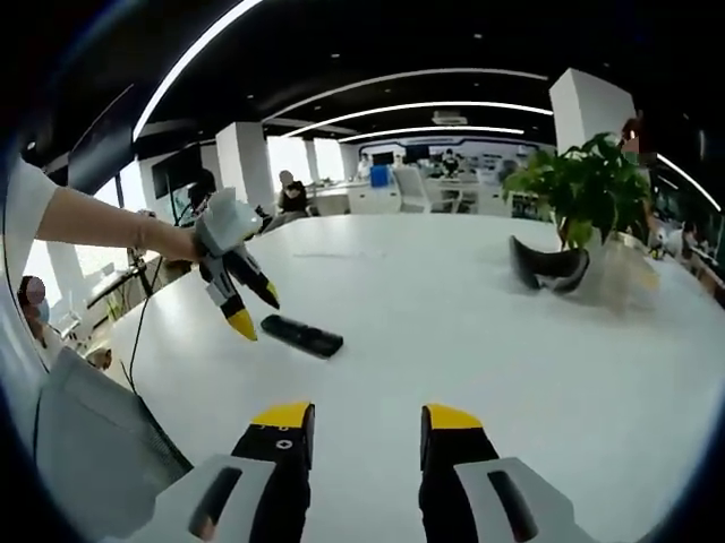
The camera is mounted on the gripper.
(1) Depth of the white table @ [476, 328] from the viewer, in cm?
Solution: about 30.5 centimeters
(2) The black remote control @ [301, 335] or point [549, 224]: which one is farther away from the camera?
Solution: point [549, 224]
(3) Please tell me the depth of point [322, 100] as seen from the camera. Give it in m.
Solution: about 2.898 meters
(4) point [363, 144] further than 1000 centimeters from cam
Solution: no
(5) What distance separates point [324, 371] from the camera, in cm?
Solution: about 27.4 centimeters
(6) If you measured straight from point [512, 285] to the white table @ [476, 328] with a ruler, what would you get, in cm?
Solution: about 16.4 centimeters
